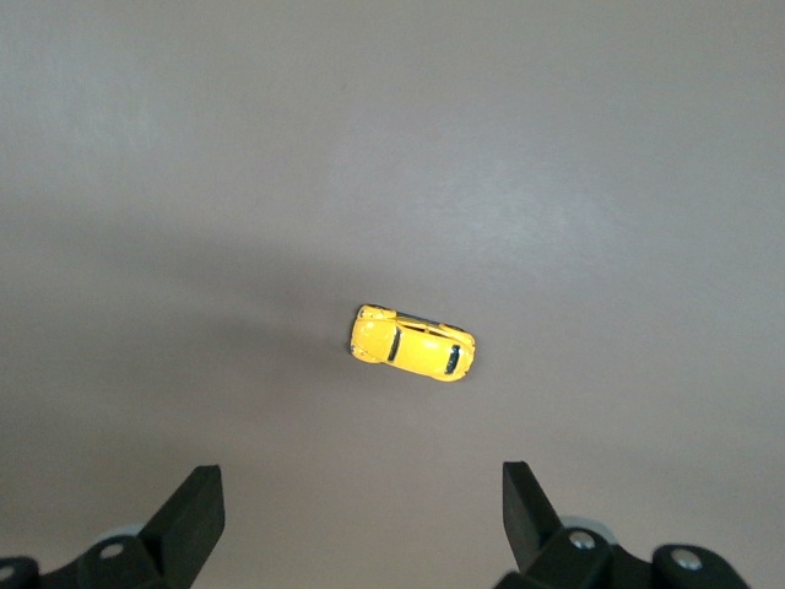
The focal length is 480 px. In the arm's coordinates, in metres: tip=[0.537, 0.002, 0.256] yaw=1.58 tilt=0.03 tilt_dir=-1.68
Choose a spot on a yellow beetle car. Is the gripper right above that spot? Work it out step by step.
Yellow beetle car: at (407, 342)
Spot straight below the gripper: (386, 341)
Offset right in the picture ≈ 0.017 m
Offset up in the picture ≈ -0.001 m
Picture right, in the arm's axes = (cos(yaw), sin(yaw)) = (cos(1.58), sin(1.58)) = (-0.009, 1.000)
Picture up, in the arm's axes = (-sin(yaw), cos(yaw)) = (-1.000, -0.009)
Move = offset right × picture right + offset up × picture up = 0.017 × (-0.009, 1.000) + (-0.001) × (-1.000, -0.009) = (0.001, 0.017) m
Goal = tip + move = (0.537, 0.002) + (0.001, 0.017) = (0.538, 0.019) m
Distance to move = √(0.001² + 0.017²) = 0.017 m
Lined up (within 0.02 m)? 0.017 < 0.02, so yes
